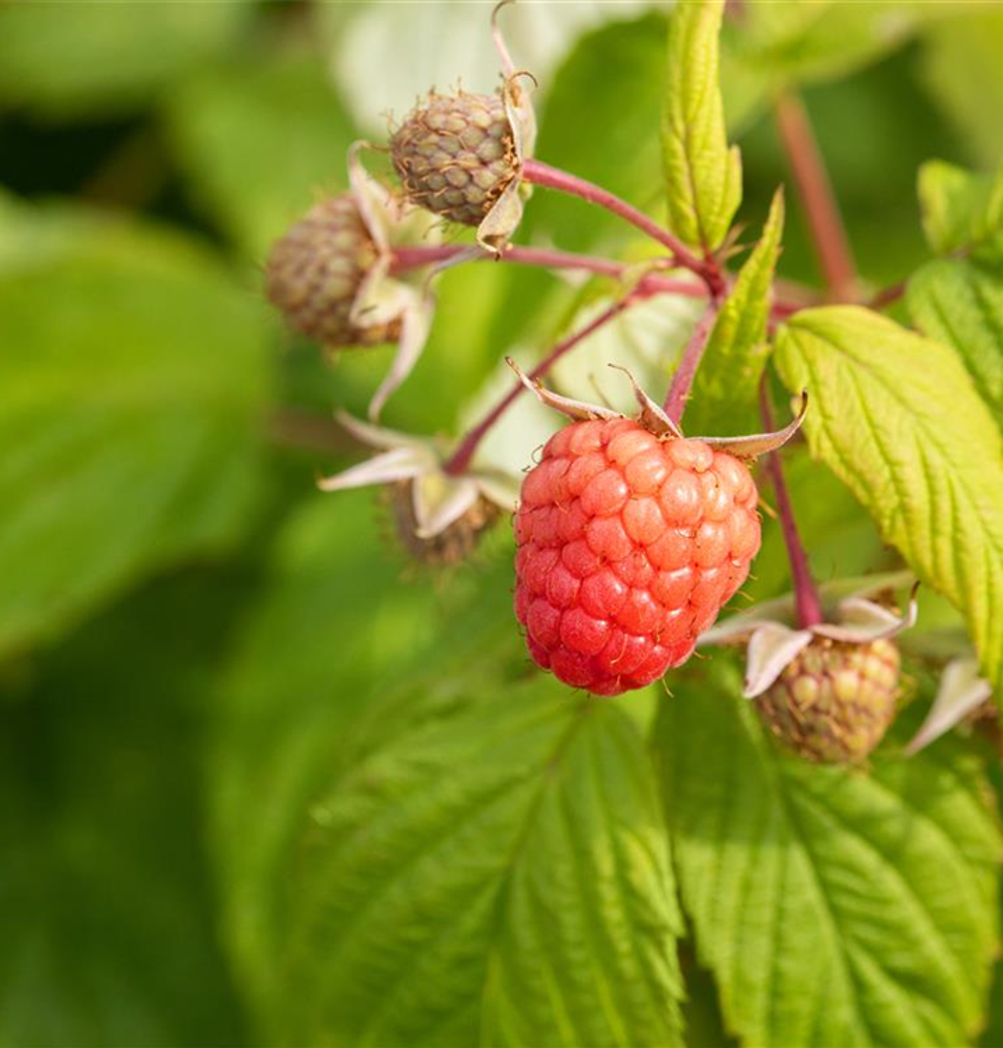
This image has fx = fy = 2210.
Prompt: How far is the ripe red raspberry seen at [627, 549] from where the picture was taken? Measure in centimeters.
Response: Relative to the camera, the ripe red raspberry seen at [627, 549] sits at a depth of 16.8 cm.

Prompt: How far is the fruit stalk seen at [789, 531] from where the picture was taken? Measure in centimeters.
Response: Relative to the camera, the fruit stalk seen at [789, 531] sits at a depth of 18.6 cm.

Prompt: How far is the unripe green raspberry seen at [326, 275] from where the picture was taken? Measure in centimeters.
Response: Relative to the camera, the unripe green raspberry seen at [326, 275] sits at a depth of 20.0 cm.

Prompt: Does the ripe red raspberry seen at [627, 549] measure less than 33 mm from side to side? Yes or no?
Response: yes

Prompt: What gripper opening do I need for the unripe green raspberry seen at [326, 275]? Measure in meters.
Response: The physical width of the unripe green raspberry seen at [326, 275] comes out to 0.013 m.

